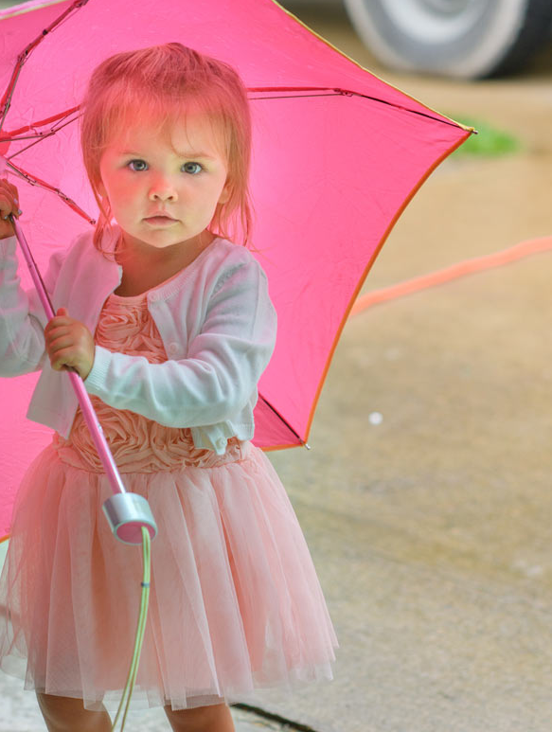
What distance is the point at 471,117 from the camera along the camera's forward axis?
14.4m

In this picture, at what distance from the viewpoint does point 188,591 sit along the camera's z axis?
3789 millimetres

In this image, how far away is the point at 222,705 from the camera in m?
4.09

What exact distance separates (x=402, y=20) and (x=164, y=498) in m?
12.7

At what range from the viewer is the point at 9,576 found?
407cm

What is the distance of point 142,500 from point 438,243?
7604 mm

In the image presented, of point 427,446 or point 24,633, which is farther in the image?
point 427,446

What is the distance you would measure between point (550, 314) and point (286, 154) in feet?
17.0

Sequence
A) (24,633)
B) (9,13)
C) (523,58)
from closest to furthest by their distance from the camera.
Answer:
(9,13)
(24,633)
(523,58)

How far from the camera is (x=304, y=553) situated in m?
4.10

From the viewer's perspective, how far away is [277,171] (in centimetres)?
441

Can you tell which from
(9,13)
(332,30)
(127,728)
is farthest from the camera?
(332,30)

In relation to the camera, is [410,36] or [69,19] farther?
[410,36]

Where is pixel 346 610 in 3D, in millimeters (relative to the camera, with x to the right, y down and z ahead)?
(140, 488, 5938)

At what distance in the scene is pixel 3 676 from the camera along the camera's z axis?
17.9 feet

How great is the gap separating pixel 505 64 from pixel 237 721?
36.0ft

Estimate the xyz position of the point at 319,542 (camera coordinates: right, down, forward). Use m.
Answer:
(0.10, 0.39, 6.52)

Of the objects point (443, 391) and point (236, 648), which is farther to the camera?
point (443, 391)

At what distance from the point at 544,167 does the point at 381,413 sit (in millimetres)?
5273

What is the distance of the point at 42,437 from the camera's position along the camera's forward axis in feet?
14.6

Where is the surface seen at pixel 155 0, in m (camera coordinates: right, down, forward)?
(-0.16, -0.47, 3.86)

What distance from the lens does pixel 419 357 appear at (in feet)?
28.7

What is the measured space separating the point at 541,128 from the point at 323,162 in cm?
1004
